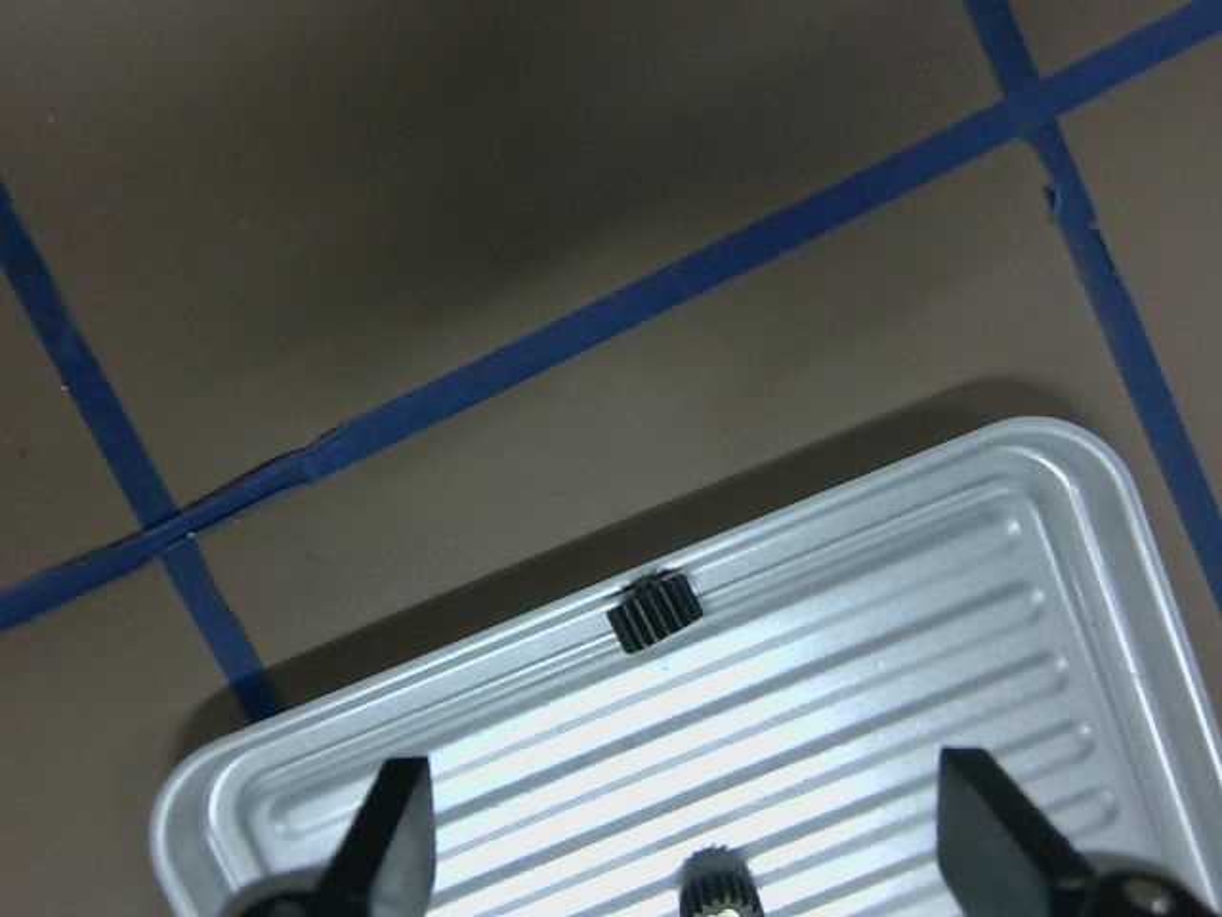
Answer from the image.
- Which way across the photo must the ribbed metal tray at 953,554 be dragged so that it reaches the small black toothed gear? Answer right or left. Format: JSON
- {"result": "left"}
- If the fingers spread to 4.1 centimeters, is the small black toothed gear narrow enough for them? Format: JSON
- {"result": true}
